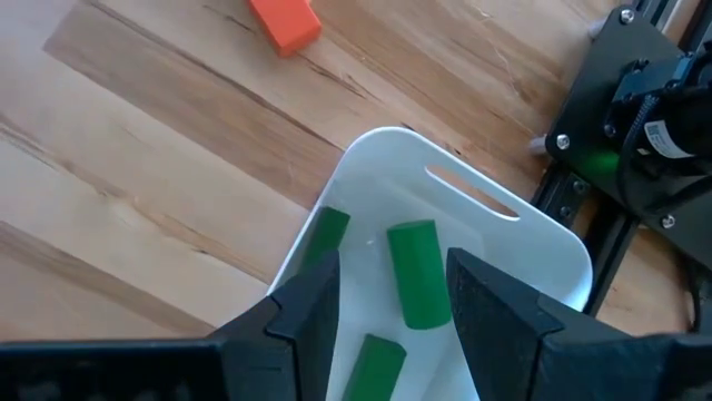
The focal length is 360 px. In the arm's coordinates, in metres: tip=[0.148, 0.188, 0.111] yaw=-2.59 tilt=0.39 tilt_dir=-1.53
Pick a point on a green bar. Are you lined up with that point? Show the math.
Green bar: pixel (382, 355)
Spot straight below the gripper: (347, 230)
Error right in the picture ≈ 0.024 m
Error up in the picture ≈ -0.078 m
Picture right, in the arm's axes = (cos(yaw), sin(yaw)) = (cos(-2.59), sin(-2.59)) = (-0.852, -0.524)
Picture up, in the arm's axes = (-sin(yaw), cos(yaw)) = (0.524, -0.852)
Move = error right · picture right + error up · picture up = 0.024 · (-0.852, -0.524) + (-0.078) · (0.524, -0.852) = (-0.061, 0.054) m
Goal = tip + move = (0.148, 0.188) + (-0.061, 0.054) = (0.087, 0.242) m
Distance to move = √((-0.061)² + 0.054²) = 0.081 m
Lined up (within 0.02 m)? 0.081 ≥ 0.02, so no
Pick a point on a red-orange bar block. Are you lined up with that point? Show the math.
Red-orange bar block: pixel (287, 18)
Spot straight below the gripper: (347, 230)
Error right in the picture ≈ -0.034 m
Error up in the picture ≈ 0.124 m
Picture right, in the arm's axes = (cos(yaw), sin(yaw)) = (cos(-2.59), sin(-2.59)) = (-0.852, -0.524)
Picture up, in the arm's axes = (-sin(yaw), cos(yaw)) = (0.524, -0.852)
Move = error right · picture right + error up · picture up = -0.034 · (-0.852, -0.524) + 0.124 · (0.524, -0.852) = (0.094, -0.088) m
Goal = tip + move = (0.148, 0.188) + (0.094, -0.088) = (0.242, 0.100) m
Distance to move = √(0.094² + (-0.088)²) = 0.129 m
Lined up (within 0.02 m)? 0.129 ≥ 0.02, so no
